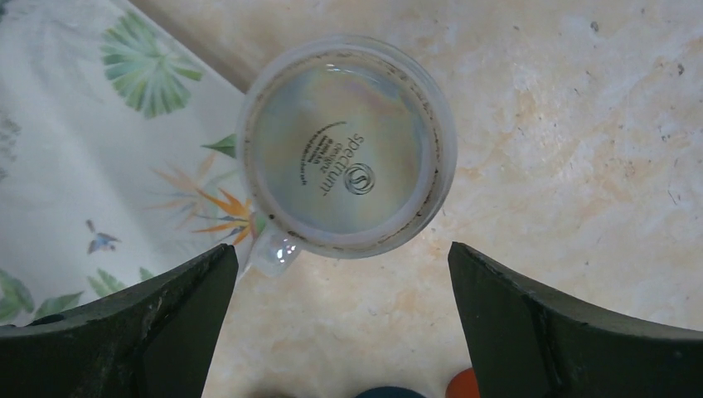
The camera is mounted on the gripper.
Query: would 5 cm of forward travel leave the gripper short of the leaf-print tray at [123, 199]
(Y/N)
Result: Y
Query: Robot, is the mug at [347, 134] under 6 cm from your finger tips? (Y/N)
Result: Y
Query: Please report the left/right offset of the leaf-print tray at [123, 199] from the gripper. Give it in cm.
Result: 17.4 cm left
